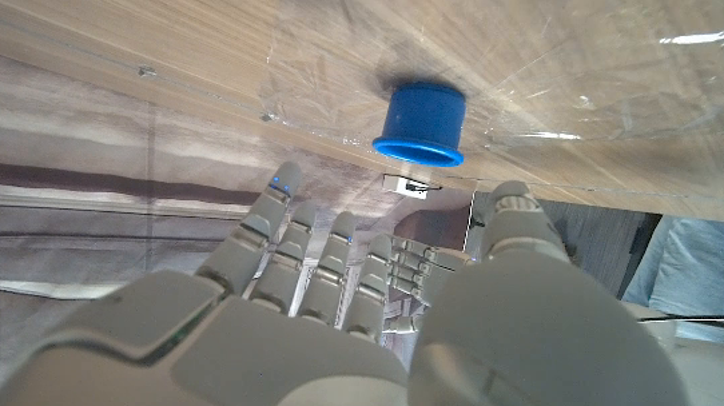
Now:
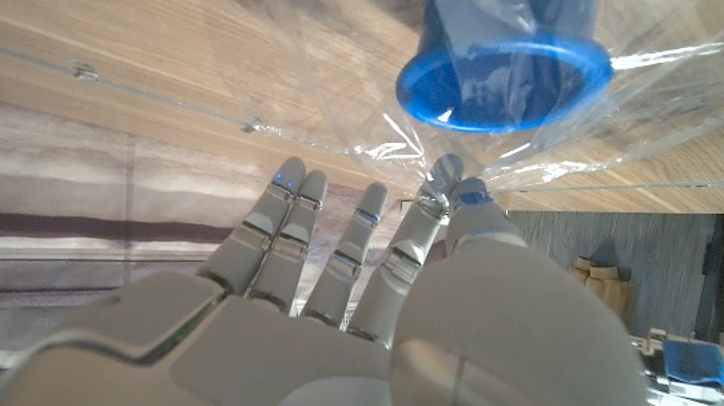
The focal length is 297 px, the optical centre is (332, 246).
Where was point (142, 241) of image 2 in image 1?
[162, 198]
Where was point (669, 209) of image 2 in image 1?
[584, 202]
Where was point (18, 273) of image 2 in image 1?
[59, 220]
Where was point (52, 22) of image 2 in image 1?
[146, 50]
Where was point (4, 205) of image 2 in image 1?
[47, 160]
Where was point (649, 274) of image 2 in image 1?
[590, 251]
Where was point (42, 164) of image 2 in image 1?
[77, 127]
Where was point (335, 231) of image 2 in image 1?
[325, 199]
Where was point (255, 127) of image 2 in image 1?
[271, 117]
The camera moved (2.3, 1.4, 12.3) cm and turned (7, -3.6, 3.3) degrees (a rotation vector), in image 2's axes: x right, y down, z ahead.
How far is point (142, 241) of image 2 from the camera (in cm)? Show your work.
Same point in image 1: (162, 198)
Lens distortion: small
Corrected for the turn = (162, 198) rotated by (-7, 3.6, -3.3) degrees = (186, 245)
Parallax in x = 186 - 142 = 44 px
Pixels from centre = 186 - 332 = -146 px
Depth = (focal length * move right - pixels from centre * move ahead) / parallax = (297 * 2.3 - (-146) * 12.3) / 44 = (683.1 - (-1795.8)) / 44 = 2478.9 / 44 = 56.3 cm
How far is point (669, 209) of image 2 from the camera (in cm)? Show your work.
Same point in image 1: (584, 202)
Lens distortion: small
Corrected for the turn = (584, 202) rotated by (-7, 3.6, -3.3) degrees = (612, 222)
Parallax in x = 612 - 669 = -57 px
Pixels from centre = 612 - 332 = 280 px
Depth = (focal length * move right - pixels from centre * move ahead) / parallax = (297 * 2.3 - 280 * 12.3) / (-57) = (683.1 - 3444) / (-57) = -2760.9 / (-57) = 48.4 cm
